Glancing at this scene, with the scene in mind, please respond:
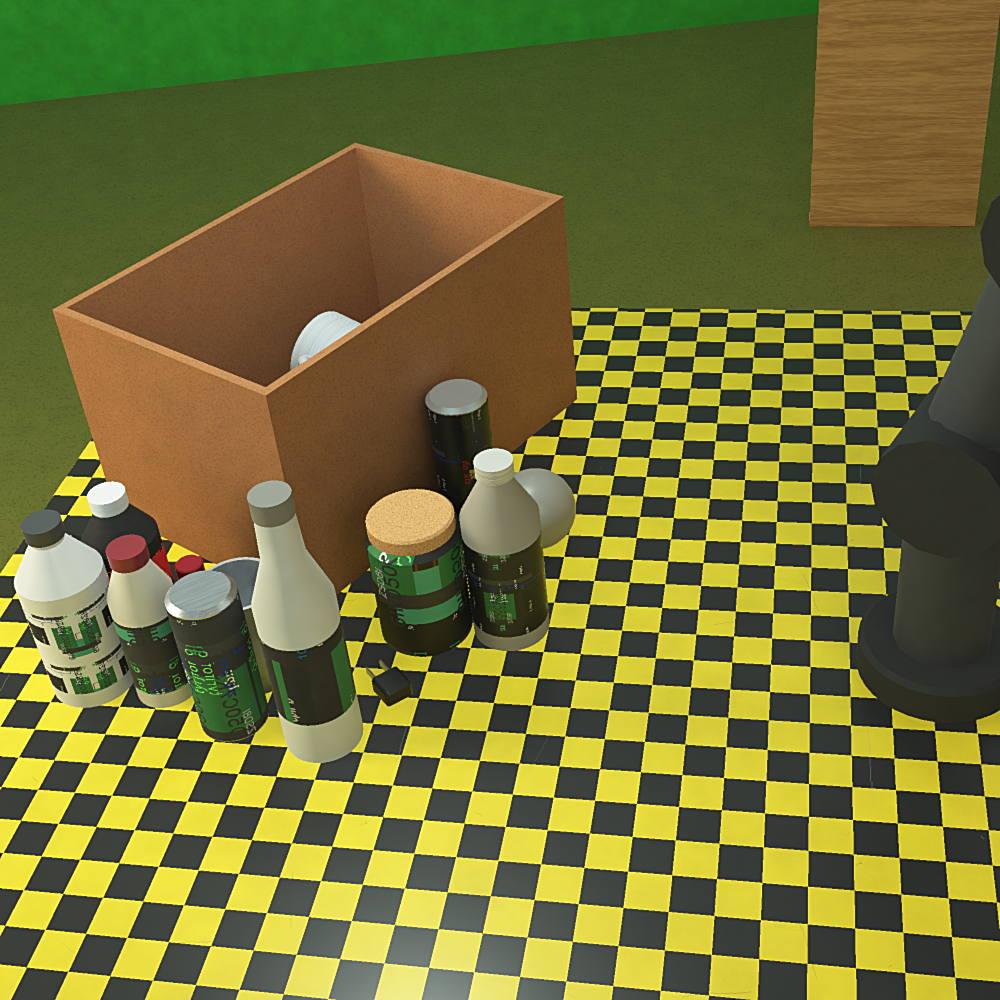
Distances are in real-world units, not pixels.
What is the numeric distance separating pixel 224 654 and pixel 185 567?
0.173 m

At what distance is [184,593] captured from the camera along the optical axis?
41.51 inches

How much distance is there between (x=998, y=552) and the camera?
1011mm

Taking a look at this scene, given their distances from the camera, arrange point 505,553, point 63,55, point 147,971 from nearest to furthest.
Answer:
1. point 147,971
2. point 505,553
3. point 63,55

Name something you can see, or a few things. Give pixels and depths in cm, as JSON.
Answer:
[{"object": "plug", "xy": [390, 684], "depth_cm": 112.9}]

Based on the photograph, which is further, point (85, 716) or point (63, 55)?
point (63, 55)

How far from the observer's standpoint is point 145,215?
338.5 centimetres

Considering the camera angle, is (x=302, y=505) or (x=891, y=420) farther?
(x=891, y=420)

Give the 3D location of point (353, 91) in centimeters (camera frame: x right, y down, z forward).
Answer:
(-39.1, -109.1, 388.7)

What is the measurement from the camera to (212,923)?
0.984 meters

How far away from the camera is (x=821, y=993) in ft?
2.956

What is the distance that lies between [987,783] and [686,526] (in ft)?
1.177

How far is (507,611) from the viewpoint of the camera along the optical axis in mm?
1145

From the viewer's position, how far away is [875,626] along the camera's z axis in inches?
43.54

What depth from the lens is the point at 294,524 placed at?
3.237 feet

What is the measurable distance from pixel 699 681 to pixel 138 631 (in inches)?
16.97

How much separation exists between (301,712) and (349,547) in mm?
212

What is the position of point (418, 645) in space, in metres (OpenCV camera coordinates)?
(-0.065, 0.116, 1.159)
